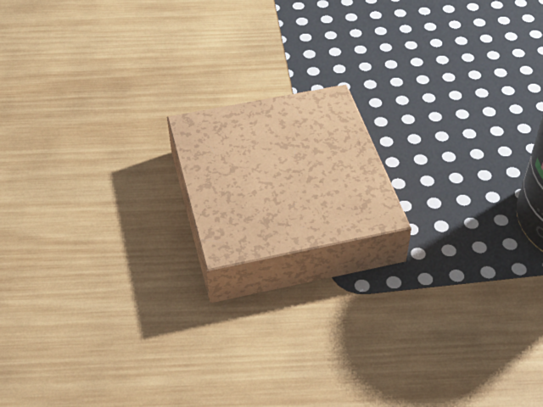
From the camera, how far is the box near column 285, row 192, in centimeters? Roughly is fine. 50
How far back from the lens is point column 421, row 213, in centimeters? Roughly is fine. 53
Not the pixel distance, the real one: how far is point column 191, row 329 from the box near column 285, row 192, in centimeters? Roughly is fine. 9
From the camera's point of view, is point column 383, row 231 more than 33 centimeters away? Reply YES or NO. YES.
Find the distance between point column 379, row 206 and the camera. Use centimeters. Roughly is fine. 50
